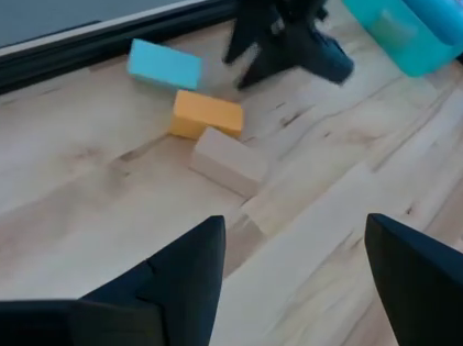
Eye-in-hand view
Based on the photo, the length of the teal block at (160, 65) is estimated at 0.064 m.
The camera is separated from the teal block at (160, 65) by 0.319 m.
